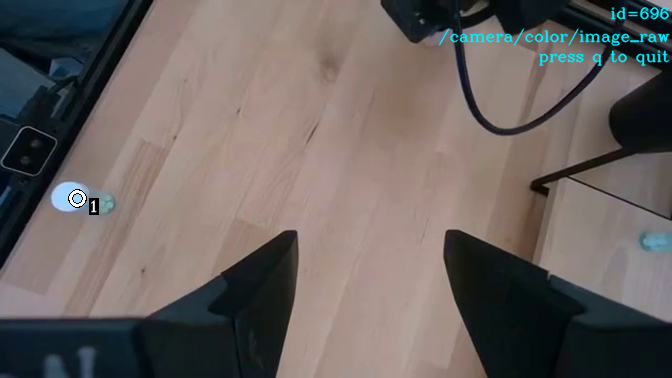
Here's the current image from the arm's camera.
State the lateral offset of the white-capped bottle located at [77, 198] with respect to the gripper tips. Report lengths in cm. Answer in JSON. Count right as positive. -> {"right_cm": -24.1}
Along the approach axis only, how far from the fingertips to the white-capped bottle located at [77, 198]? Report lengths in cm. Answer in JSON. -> {"result_cm": 18.1}
